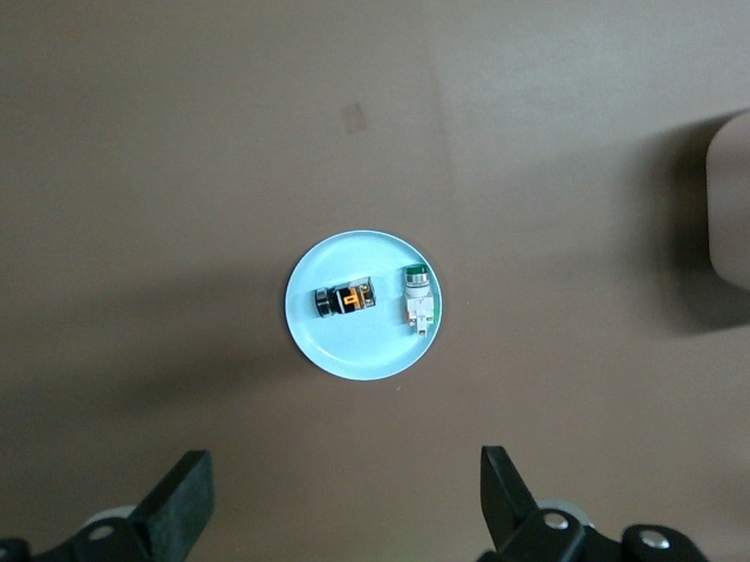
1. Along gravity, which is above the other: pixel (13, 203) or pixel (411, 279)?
Pixel (411, 279)
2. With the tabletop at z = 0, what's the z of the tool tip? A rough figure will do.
Approx. 39 cm
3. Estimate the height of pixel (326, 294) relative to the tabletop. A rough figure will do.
Approx. 2 cm
